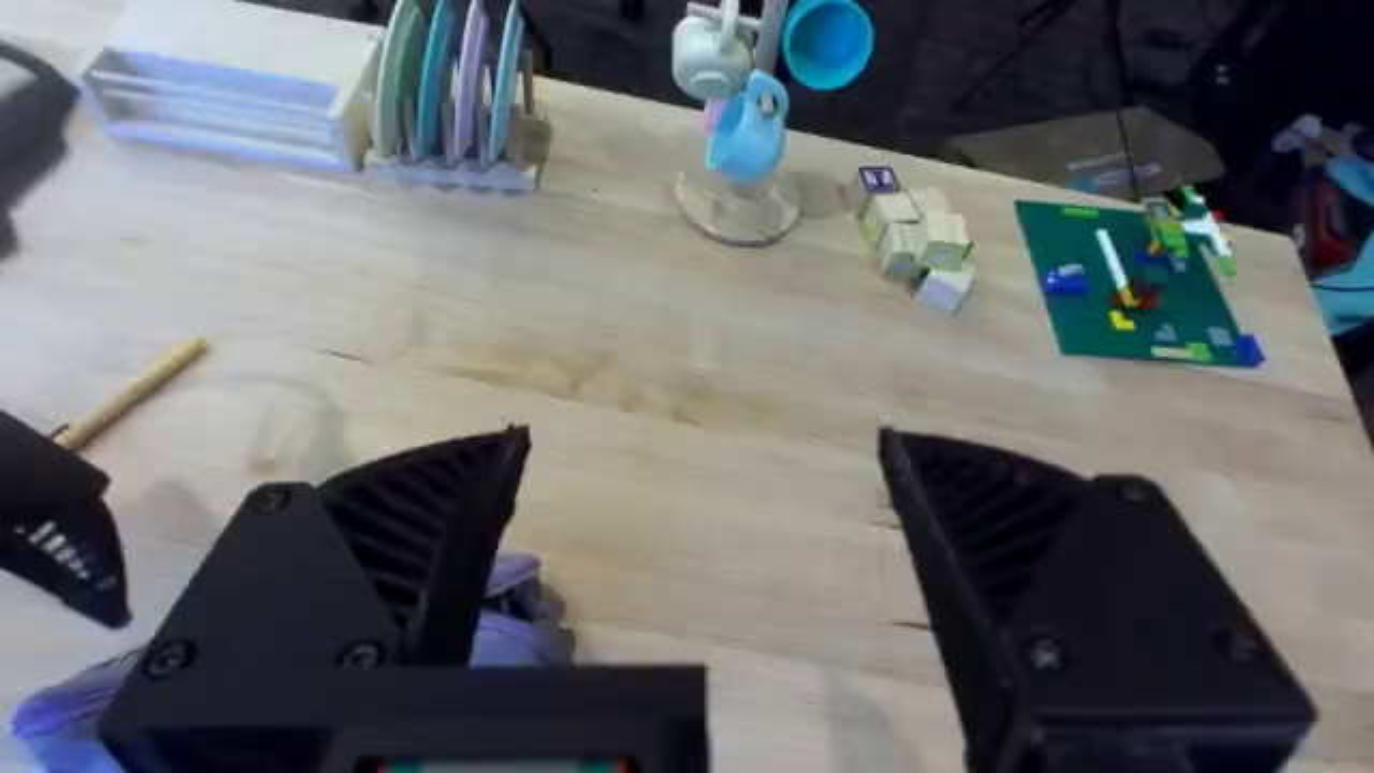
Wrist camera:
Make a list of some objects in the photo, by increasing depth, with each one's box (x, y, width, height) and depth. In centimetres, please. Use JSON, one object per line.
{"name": "wooden stick", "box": [54, 337, 154, 114], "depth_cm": 48.0}
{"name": "white mug", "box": [672, 0, 79, 101], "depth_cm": 50.9}
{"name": "blue mug", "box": [706, 69, 84, 114], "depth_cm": 51.4}
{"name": "blue mug", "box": [781, 0, 93, 90], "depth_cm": 51.7}
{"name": "colorful lego brick", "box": [917, 210, 56, 61], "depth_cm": 56.0}
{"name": "wooden block", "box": [79, 0, 303, 172], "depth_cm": 56.4}
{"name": "colorful lego brick", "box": [917, 262, 58, 51], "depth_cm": 58.3}
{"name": "wooden block", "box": [878, 223, 47, 65], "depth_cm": 59.0}
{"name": "colorful lego brick", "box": [859, 193, 62, 56], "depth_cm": 61.0}
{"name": "wooden block", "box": [908, 187, 43, 30], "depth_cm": 61.3}
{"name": "colorful lego brick", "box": [1237, 335, 28, 32], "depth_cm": 61.6}
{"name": "colorful lego brick", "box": [1041, 264, 47, 32], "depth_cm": 61.7}
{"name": "mug tree stand", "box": [674, 170, 127, 77], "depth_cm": 61.9}
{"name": "green lego baseplate", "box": [1015, 202, 247, 165], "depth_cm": 62.5}
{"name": "cardboard box", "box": [942, 107, 282, 93], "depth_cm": 196.9}

